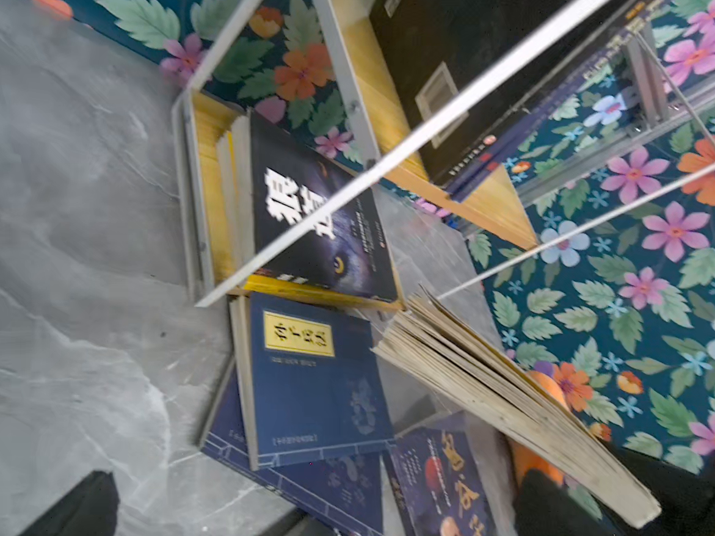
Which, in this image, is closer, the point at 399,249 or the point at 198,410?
the point at 198,410

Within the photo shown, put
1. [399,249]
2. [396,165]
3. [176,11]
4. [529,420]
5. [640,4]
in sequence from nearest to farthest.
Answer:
[640,4] → [529,420] → [396,165] → [176,11] → [399,249]

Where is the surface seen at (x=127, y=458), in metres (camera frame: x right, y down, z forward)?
(-0.150, 0.115, 0.253)

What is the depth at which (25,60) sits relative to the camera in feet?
0.99

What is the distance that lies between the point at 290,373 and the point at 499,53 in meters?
0.27

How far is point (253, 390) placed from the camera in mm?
313

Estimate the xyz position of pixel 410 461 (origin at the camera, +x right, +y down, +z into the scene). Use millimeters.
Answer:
(54, 197, 455)

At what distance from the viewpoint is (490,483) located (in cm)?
60.0

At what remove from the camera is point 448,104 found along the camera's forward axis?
0.20 meters

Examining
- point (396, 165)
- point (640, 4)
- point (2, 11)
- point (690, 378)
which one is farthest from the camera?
point (690, 378)

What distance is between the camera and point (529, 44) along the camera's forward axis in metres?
0.17

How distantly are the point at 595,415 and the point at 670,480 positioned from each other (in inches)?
24.74

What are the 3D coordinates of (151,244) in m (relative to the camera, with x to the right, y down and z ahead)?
(-0.173, -0.018, 0.327)

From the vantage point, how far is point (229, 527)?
28.7 centimetres

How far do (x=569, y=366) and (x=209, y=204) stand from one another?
77.7cm

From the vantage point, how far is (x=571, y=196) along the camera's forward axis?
2.933ft

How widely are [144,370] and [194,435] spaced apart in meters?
0.06

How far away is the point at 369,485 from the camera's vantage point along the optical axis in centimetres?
38.1

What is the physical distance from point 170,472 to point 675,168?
92.1 centimetres

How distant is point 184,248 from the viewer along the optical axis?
35.1 centimetres

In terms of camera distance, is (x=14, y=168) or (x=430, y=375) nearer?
(x=430, y=375)

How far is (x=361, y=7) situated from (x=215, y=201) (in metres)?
0.19

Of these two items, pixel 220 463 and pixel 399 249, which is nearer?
pixel 220 463
